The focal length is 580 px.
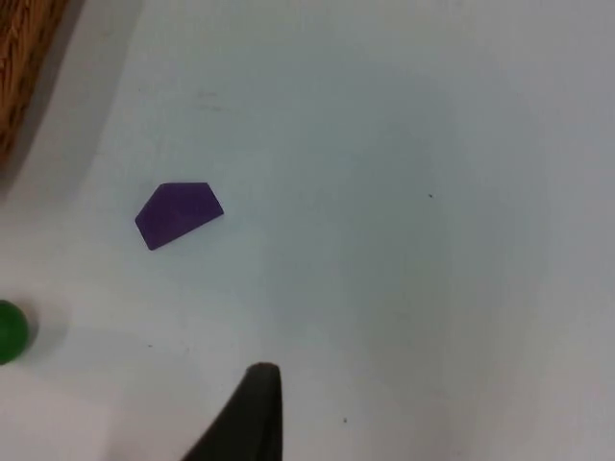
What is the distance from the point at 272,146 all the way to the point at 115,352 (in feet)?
0.62

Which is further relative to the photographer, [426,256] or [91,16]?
[91,16]

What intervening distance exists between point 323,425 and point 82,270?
0.652 feet

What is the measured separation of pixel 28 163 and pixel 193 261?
0.15 m

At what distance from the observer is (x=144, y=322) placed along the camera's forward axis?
1.314 feet

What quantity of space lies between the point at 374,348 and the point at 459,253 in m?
0.09

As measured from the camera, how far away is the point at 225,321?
1.312 feet

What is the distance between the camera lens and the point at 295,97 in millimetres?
465

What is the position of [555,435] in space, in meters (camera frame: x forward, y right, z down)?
(0.371, 0.157, 0.118)

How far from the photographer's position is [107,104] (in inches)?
18.24

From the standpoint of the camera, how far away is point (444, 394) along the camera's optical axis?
38.1 centimetres

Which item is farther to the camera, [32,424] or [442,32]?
[442,32]

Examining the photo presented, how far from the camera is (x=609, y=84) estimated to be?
0.47 m

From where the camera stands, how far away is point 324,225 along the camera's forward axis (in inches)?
16.74

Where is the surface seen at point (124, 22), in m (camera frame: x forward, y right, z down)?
(0.491, -0.151, -0.187)

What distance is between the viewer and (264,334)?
39.6 centimetres

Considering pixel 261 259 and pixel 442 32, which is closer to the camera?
pixel 261 259
